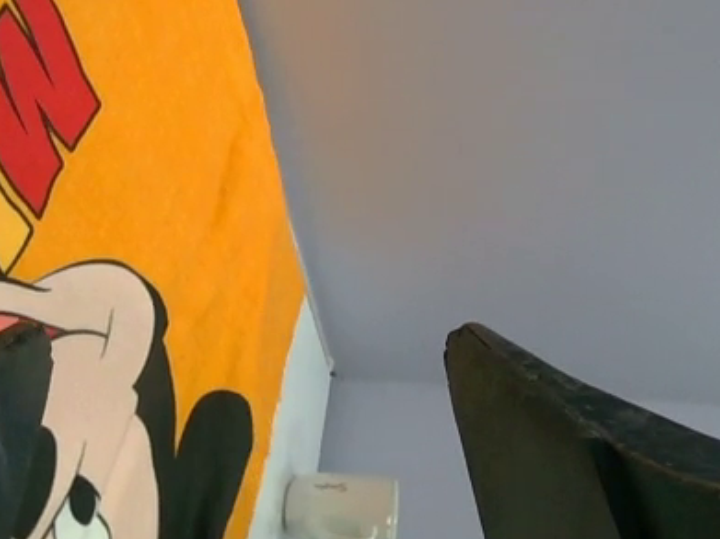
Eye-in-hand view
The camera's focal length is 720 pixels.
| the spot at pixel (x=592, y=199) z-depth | 0.71 metres |
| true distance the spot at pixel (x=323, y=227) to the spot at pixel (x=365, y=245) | 0.05 metres |
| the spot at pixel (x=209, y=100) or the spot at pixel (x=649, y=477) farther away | the spot at pixel (x=209, y=100) |
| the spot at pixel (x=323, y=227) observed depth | 0.79 metres |
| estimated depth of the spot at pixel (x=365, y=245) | 0.81 metres |
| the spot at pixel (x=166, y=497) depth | 0.44 metres |
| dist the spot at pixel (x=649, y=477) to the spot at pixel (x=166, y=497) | 0.41 metres |
